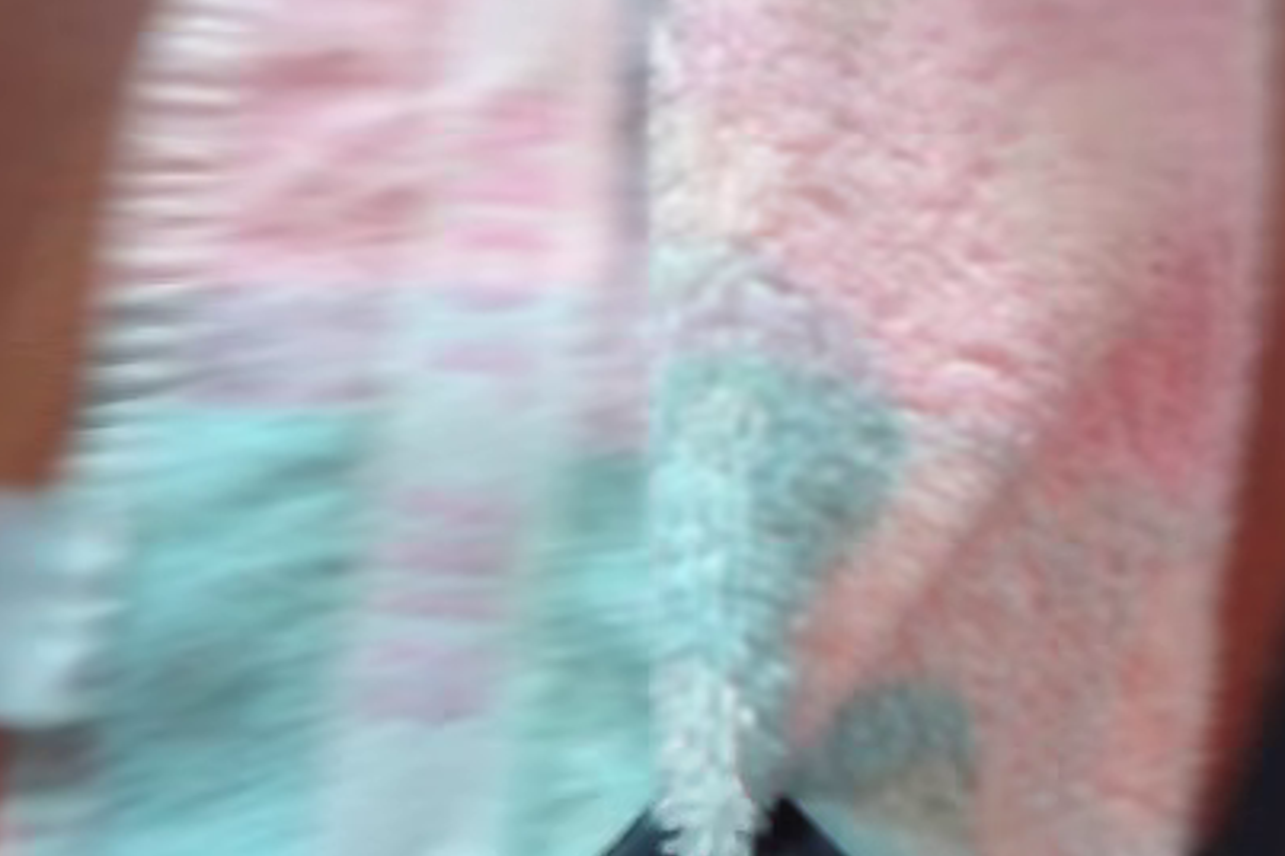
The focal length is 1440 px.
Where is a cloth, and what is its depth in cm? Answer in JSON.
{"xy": [474, 573], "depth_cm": 19.0}
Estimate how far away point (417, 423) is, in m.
0.193
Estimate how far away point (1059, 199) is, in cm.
18.8
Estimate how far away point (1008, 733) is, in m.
0.173
